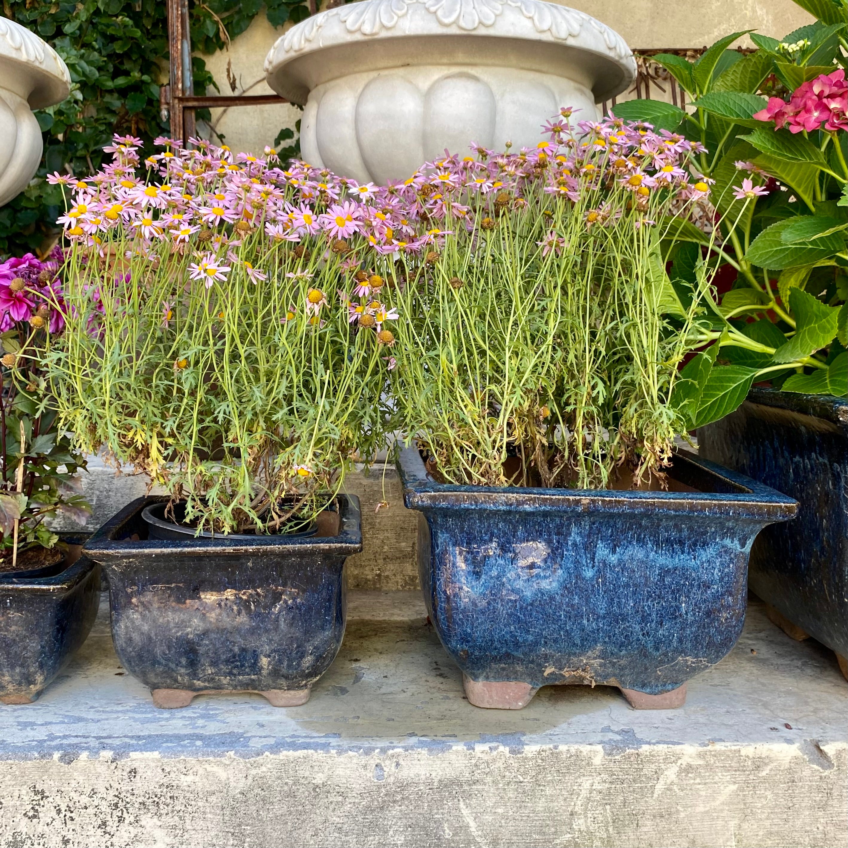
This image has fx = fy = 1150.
Question: Can the hand, opened 25 inches, get around the green leafy plant @ 218,333?
Answer: Yes.

Question: Please tell me the depth of the green leafy plant @ 218,333 as seen from the camera. [inches]
Answer: ~42.8 inches.

Question: How far does the camera sit from the blue glazed ceramic planter @ 588,580, in inches?
Answer: ~40.7 inches.

